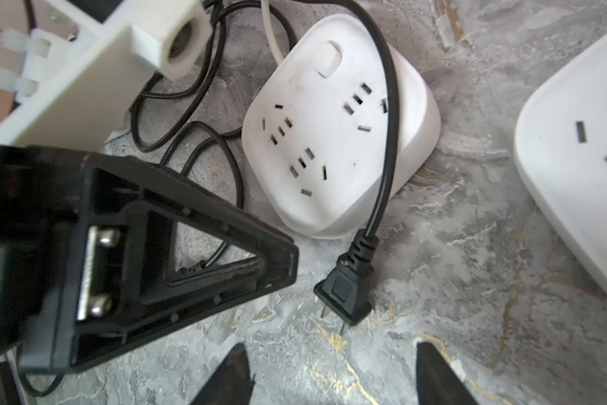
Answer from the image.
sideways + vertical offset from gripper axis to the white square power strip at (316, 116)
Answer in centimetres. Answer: 1.1 cm to the left, then 4.1 cm up.
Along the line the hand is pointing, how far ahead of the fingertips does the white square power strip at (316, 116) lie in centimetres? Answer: 10.3 cm.
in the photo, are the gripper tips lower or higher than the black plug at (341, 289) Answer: Lower.
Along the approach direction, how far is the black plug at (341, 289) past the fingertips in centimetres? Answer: 5.4 cm.
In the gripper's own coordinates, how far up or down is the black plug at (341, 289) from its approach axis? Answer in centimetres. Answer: 2.6 cm down.
